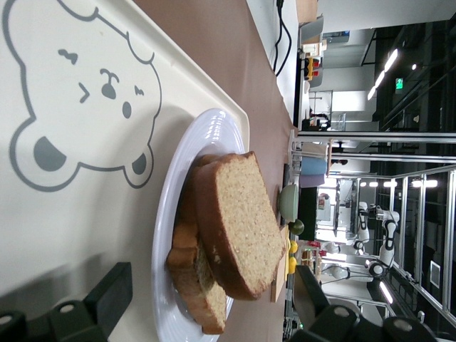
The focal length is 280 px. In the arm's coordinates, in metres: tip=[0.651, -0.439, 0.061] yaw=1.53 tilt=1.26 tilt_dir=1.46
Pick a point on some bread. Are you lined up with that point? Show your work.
Bread: pixel (244, 246)
Where the gripper would land if it went straight down: (167, 271)
Gap right in the picture: about 0.038 m
Gap up in the picture: about 0.006 m
Picture right, in the arm's axes = (cos(yaw), sin(yaw)) = (cos(1.53), sin(1.53)) = (0.041, 0.999)
Picture up, in the arm's axes = (-sin(yaw), cos(yaw)) = (-0.999, 0.041)
Move = gap right * picture right + gap up * picture up = 0.038 * (0.041, 0.999) + 0.006 * (-0.999, 0.041) = (-0.004, 0.038) m
New position = tip + move = (0.651, -0.439) + (-0.004, 0.038) = (0.647, -0.401) m
Distance to move = sqrt((-0.004)^2 + 0.038^2) = 0.038 m
Lined up (within 0.02 m)? 0.038 >= 0.02, so no
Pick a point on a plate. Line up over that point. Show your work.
Plate: pixel (214, 135)
Where the gripper would land if it went straight down: (167, 271)
Gap right in the picture: about 0.095 m
Gap up in the picture: about 0.083 m
Picture right, in the arm's axes = (cos(yaw), sin(yaw)) = (cos(1.53), sin(1.53)) = (0.041, 0.999)
Picture up, in the arm's axes = (-sin(yaw), cos(yaw)) = (-0.999, 0.041)
Move = gap right * picture right + gap up * picture up = 0.095 * (0.041, 0.999) + 0.083 * (-0.999, 0.041) = (-0.079, 0.098) m
New position = tip + move = (0.651, -0.439) + (-0.079, 0.098) = (0.572, -0.341) m
Distance to move = sqrt((-0.079)^2 + 0.098^2) = 0.126 m
Lined up before the move (within 0.02 m)? 0.126 >= 0.02, so no
